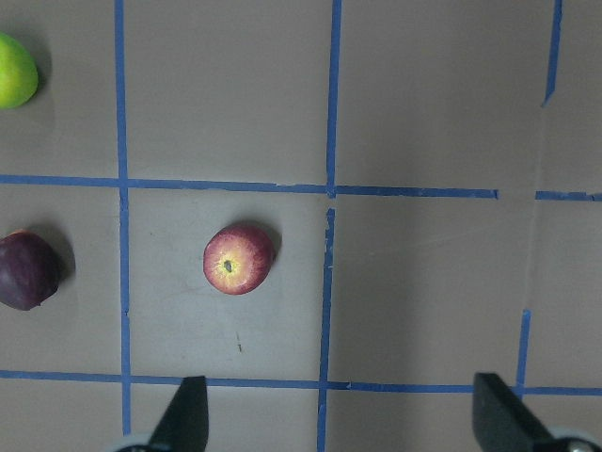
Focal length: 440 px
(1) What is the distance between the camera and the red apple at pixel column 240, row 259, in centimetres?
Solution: 45.1 centimetres or so.
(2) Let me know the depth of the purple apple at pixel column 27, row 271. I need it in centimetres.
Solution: The purple apple at pixel column 27, row 271 sits about 46.0 centimetres away.
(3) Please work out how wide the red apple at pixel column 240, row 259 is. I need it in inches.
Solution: Just about 3.3 inches.
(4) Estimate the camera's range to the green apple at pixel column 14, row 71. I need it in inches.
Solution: Approximately 17.0 inches.
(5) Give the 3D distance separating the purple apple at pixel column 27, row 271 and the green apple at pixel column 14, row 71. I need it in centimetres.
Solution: Roughly 20.4 centimetres.
